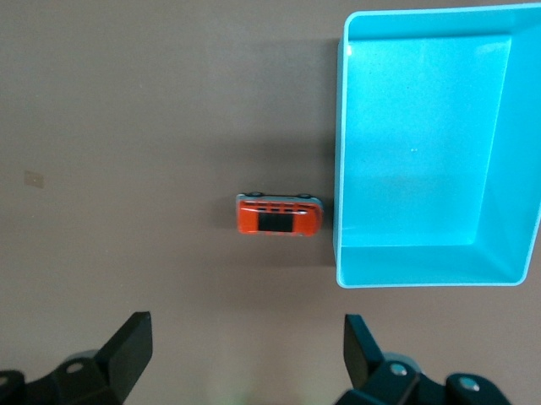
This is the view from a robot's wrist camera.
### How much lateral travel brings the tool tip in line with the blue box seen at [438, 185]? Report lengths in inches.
Probably 10.1 in to the right.

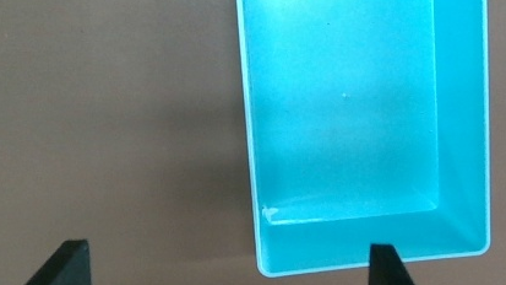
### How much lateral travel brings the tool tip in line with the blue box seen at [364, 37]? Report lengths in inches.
Probably 5.1 in to the right.

